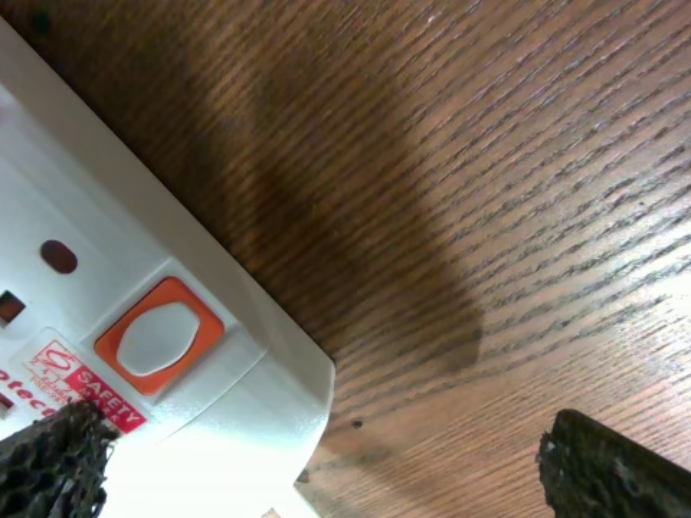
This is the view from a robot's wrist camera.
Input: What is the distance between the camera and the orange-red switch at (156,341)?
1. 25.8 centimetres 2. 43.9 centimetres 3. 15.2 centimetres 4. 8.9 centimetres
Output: 4. 8.9 centimetres
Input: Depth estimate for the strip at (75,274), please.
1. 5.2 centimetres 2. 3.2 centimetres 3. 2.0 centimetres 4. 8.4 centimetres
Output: 4. 8.4 centimetres
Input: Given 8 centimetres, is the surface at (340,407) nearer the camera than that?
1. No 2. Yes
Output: 1. No
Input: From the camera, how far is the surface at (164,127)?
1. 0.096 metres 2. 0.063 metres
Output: 1. 0.096 metres
